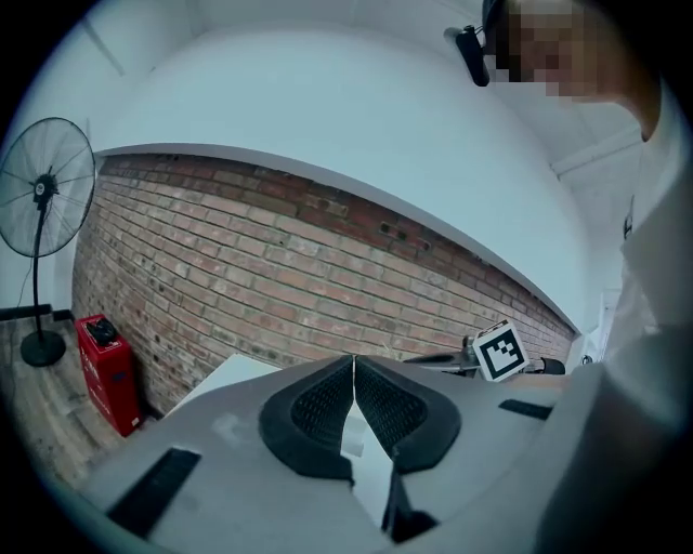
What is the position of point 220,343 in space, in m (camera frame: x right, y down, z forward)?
(-0.472, 0.247, 0.484)

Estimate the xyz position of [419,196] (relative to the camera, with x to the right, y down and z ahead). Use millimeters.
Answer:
(223, -254, 464)

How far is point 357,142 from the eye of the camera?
43.2cm

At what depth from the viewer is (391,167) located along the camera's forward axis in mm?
449

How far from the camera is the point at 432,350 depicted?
61.7 cm

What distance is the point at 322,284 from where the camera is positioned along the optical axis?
0.552 meters

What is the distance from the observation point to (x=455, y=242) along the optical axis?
64.4 cm

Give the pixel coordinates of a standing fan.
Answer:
(44,196)

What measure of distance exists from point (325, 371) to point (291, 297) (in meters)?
0.486

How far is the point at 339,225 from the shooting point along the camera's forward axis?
0.565m

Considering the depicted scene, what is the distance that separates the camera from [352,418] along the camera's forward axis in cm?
36.7

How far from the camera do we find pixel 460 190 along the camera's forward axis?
494mm

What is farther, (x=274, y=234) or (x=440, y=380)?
(x=274, y=234)

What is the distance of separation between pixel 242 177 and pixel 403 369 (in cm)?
74.4

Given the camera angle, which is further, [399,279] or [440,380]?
[399,279]

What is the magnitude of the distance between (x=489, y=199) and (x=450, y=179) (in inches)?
8.87

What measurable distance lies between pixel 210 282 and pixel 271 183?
16.74 inches
